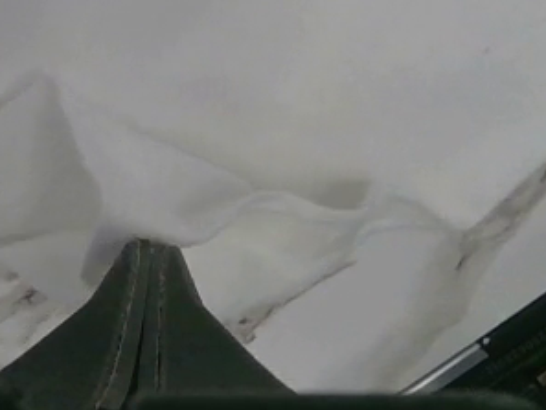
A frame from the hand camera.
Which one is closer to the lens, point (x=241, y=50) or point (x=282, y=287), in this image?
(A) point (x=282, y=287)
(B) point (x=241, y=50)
B
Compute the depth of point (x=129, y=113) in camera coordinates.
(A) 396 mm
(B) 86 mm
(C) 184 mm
C
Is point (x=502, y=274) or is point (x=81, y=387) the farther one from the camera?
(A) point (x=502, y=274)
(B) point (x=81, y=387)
A
